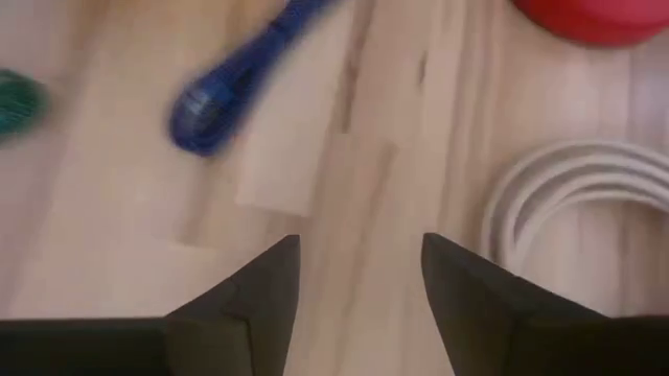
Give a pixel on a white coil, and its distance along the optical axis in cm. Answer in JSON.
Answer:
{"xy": [564, 198], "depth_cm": 19.5}

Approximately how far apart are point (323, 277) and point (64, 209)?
13.1 centimetres

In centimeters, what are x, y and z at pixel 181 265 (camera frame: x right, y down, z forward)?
(-7.4, 3.7, 16.7)

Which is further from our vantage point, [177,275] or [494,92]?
[494,92]

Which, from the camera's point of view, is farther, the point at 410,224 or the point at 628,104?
the point at 628,104

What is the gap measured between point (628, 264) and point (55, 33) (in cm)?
33.8

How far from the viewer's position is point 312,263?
174mm

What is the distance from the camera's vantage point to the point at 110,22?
175 millimetres

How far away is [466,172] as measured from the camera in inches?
7.48

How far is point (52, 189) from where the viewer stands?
0.163 metres

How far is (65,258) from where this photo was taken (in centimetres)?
16.1

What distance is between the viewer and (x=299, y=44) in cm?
18.6

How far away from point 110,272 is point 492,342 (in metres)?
0.168

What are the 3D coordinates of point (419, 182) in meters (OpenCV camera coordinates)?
(0.048, -0.004, 0.186)

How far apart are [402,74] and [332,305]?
0.132 metres

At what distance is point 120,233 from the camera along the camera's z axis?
0.540 ft

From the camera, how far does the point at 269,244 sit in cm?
17.3
